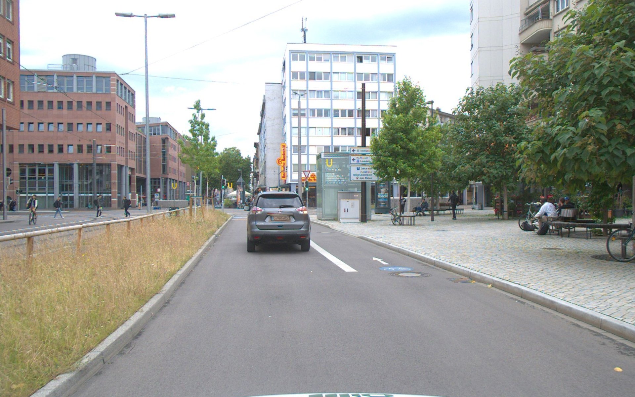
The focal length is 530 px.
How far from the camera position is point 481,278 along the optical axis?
10085 millimetres

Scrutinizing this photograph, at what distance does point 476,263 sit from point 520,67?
17.4 feet

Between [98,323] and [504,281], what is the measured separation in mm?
6555

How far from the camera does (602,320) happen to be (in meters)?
6.50

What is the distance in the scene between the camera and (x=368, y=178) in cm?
3308

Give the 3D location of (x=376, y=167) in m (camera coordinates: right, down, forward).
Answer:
(3.37, -1.63, 33.22)

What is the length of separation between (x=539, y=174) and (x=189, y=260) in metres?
9.13

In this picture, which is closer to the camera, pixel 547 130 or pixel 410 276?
pixel 410 276

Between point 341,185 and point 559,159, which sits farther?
point 341,185

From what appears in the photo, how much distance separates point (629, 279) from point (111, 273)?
8.65m

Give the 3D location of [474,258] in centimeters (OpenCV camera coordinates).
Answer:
(358, 142, 1261)

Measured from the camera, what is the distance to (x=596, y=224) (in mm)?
17301

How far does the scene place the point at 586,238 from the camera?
1785 centimetres

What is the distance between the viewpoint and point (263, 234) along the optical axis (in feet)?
46.6

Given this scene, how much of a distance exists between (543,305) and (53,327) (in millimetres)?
6452

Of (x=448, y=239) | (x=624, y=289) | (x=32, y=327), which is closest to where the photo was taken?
(x=32, y=327)

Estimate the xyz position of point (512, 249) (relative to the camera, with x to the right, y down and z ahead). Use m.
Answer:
(5.36, 1.46, 15.08)

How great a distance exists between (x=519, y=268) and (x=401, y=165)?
1775cm

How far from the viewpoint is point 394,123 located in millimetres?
28634

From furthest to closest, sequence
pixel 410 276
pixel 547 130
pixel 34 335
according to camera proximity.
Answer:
pixel 547 130 → pixel 410 276 → pixel 34 335

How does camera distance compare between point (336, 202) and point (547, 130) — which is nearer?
point (547, 130)

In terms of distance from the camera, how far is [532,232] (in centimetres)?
2101

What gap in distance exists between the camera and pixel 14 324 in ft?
17.7
